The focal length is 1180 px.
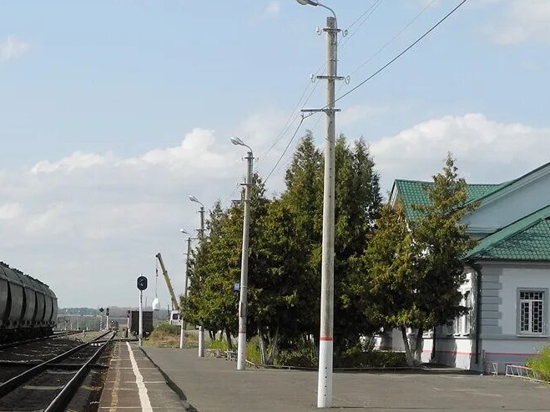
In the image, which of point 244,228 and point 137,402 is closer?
point 137,402

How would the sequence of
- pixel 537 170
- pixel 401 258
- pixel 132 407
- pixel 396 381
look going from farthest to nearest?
1. pixel 537 170
2. pixel 401 258
3. pixel 396 381
4. pixel 132 407

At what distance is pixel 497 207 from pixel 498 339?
898 cm

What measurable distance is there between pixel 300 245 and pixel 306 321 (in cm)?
275

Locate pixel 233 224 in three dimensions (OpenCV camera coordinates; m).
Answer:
(-1.59, 0.72, 45.10)

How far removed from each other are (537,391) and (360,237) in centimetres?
1545

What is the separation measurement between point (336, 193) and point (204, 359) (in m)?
10.4

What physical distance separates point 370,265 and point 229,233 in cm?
638

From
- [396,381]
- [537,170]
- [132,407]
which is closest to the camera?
[132,407]

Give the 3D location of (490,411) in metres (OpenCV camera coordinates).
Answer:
(3.91, 3.73, 21.17)

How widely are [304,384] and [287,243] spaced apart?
11912mm

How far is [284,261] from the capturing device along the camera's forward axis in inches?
1634

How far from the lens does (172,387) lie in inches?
1070

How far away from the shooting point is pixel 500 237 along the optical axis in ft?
141

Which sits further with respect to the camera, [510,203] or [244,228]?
[510,203]

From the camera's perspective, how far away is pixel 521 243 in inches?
1642

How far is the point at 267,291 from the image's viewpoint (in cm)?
4124

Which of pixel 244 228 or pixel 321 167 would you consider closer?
pixel 244 228

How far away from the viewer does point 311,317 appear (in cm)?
4161

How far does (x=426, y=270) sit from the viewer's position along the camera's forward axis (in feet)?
130

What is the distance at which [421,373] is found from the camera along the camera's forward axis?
39.1 meters

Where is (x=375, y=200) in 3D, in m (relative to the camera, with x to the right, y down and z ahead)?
(5.16, -0.28, 60.55)

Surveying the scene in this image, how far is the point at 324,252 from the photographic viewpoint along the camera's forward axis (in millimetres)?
22965
